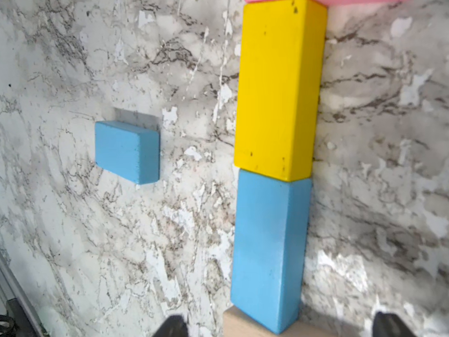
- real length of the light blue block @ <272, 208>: 0.058 meters
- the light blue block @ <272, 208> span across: 0.030 meters
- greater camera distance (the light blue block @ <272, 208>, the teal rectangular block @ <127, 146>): The teal rectangular block
